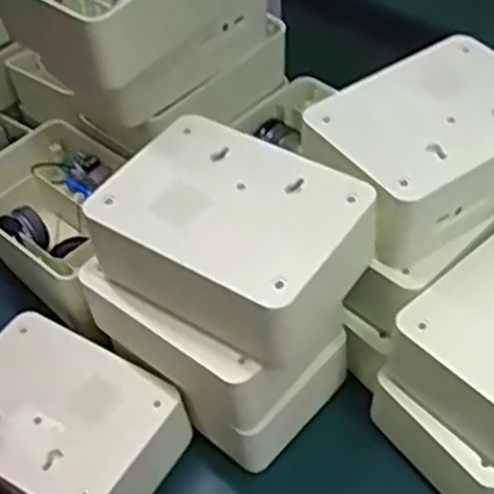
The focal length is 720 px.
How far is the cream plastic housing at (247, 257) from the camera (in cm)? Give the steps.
Edges: (83, 204), (343, 321)
True span ≈ 16.7 cm
Span in pixels = √((343 - 83)² + (321 - 204)²) = 285 px
Distance from the camera = focal length · true span / span in pixels = 720 · 16.7 / 285 = 42.2 cm
